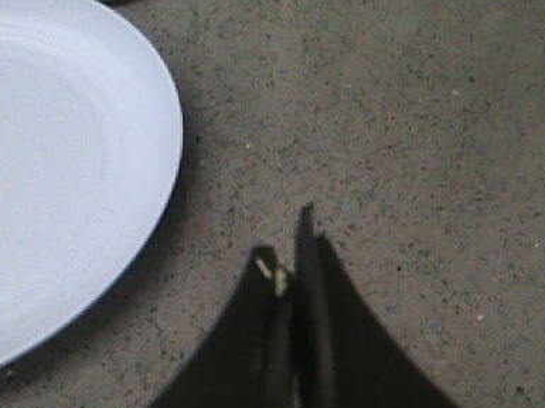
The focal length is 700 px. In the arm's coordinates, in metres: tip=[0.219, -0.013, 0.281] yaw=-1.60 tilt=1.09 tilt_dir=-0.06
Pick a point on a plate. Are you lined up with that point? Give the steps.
Plate: at (7, 116)
Where the gripper would land if lowered straight down: below the image
Offset right in the image ≈ -0.132 m
Offset up in the image ≈ 0.178 m
Image right, in the arm's axes = (cos(yaw), sin(yaw)) = (cos(-1.60), sin(-1.60)) = (-0.029, -1.000)
Image up, in the arm's axes = (-sin(yaw), cos(yaw)) = (1.000, -0.029)
Move = offset right × image right + offset up × image up = -0.132 × (-0.029, -1.000) + 0.178 × (1.000, -0.029) = (0.182, 0.127) m
Target = tip + move = (0.219, -0.013) + (0.182, 0.127) = (0.401, 0.114) m
Length of the move = √(0.182² + 0.127²) = 0.222 m
Lined up (within 0.02 m)? 0.222 ≥ 0.02, so no
